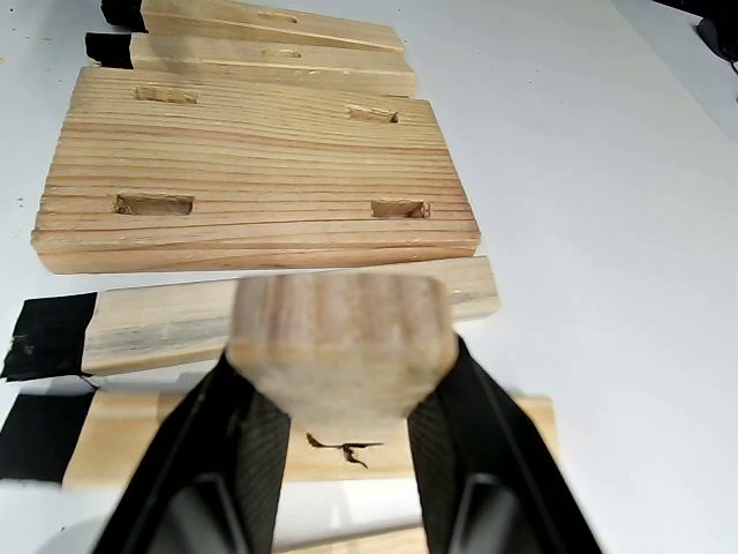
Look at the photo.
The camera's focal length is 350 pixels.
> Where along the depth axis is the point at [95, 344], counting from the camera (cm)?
14.0 cm
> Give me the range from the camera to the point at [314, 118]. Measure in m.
0.225 m
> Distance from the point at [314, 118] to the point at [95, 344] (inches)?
6.9 in
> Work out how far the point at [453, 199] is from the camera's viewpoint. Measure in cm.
22.0 cm
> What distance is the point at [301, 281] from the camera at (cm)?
6.4 cm
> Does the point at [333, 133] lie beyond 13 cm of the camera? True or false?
true
